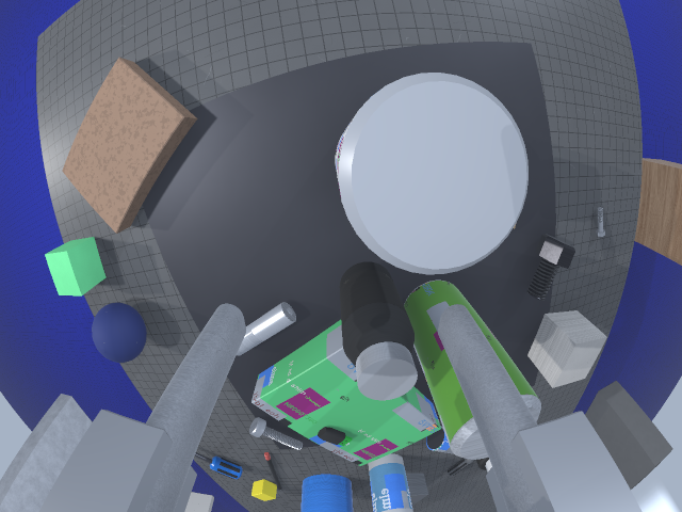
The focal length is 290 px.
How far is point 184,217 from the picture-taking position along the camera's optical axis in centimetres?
20.1

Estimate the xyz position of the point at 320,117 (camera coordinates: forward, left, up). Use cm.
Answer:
(18.0, 1.4, 9.3)

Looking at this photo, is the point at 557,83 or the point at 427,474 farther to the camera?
the point at 427,474

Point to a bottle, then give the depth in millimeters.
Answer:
[376,332], 144 millimeters

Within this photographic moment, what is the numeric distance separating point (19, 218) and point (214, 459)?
61.07 inches

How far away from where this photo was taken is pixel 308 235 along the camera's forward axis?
0.210m

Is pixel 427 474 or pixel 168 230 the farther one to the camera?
pixel 427 474

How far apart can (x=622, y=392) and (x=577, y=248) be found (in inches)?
90.38

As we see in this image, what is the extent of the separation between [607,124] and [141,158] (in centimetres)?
40.7

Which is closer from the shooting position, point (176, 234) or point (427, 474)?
point (176, 234)

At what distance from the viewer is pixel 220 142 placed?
0.182 meters

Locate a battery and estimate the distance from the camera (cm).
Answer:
[268,326], 21.7 cm

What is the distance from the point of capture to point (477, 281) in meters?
0.229

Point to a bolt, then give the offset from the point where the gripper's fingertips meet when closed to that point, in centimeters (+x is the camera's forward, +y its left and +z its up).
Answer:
[548, 266], offset (8.8, -17.9, 1.9)

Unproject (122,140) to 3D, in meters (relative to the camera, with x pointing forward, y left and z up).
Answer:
(0.156, 0.159, 0.084)

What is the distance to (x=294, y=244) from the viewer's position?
0.696 feet

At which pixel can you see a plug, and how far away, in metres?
[334,436], 0.230 metres

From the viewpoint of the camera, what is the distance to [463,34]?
0.511ft

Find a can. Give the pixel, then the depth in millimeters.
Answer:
(433,173), 89 millimeters

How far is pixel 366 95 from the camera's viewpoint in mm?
175

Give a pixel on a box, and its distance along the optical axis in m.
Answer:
(337,402), 0.224 m

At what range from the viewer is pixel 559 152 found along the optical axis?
188 mm

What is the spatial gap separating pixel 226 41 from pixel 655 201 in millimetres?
1417
